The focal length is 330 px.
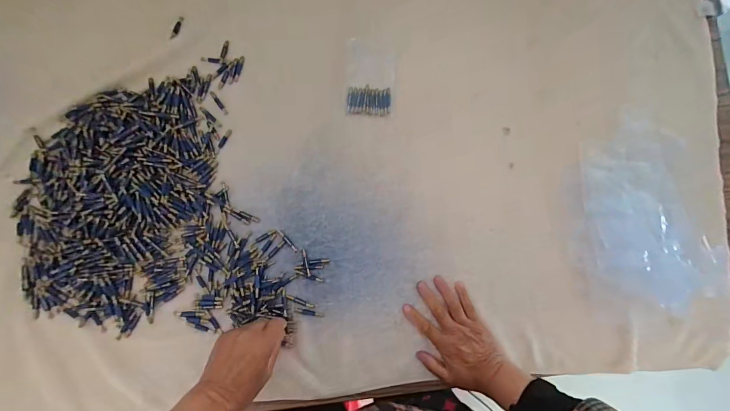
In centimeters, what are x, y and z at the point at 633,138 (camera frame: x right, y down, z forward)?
(43.5, -10.9, 54.0)

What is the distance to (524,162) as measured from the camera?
577mm

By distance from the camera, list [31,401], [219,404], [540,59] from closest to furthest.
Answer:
1. [219,404]
2. [31,401]
3. [540,59]

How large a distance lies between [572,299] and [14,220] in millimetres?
791

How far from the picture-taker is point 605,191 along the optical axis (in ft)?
1.719

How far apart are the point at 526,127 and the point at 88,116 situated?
0.673 metres

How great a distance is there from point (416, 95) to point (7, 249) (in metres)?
0.683

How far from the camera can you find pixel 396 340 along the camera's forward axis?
483mm

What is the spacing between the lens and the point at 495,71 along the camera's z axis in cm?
61.1

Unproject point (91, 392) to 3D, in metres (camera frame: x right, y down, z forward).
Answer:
(-0.354, 0.242, 0.431)

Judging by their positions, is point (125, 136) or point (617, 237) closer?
point (125, 136)

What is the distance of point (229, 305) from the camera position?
45.9 cm

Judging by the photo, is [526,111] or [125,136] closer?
[125,136]

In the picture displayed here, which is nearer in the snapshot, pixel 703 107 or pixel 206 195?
pixel 206 195

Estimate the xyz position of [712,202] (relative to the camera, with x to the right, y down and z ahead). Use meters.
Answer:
(0.585, -0.005, 0.561)

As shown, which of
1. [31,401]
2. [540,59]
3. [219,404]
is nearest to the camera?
[219,404]

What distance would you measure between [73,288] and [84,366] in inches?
4.03

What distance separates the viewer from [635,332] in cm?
51.1

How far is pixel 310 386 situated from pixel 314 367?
0.025m

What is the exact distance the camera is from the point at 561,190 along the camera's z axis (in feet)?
1.760

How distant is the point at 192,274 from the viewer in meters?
0.459

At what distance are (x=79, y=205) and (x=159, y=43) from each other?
25.3 centimetres

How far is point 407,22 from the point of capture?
0.672 metres
